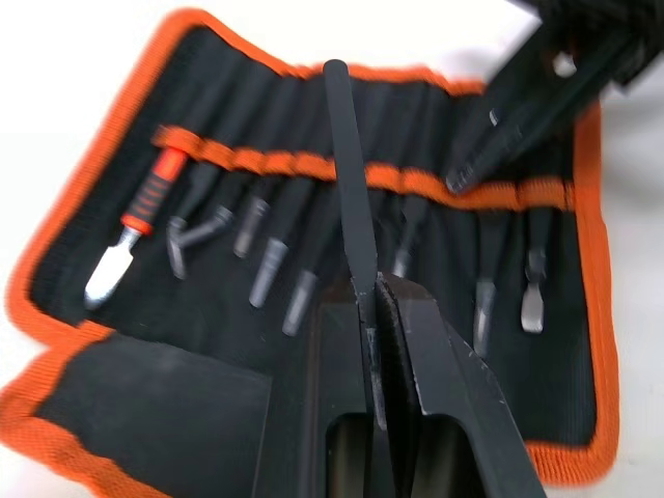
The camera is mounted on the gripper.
What's the depth to the spot at pixel (194, 303)?

15.3 centimeters

Is the orange strip at (310, 166) farther from the camera than the spot at pixel (346, 112)?

yes

what depth is the spot at pixel (287, 184) at

17.9 centimeters

Distance of the spot at pixel (145, 371) from the lens?

13.4 centimeters

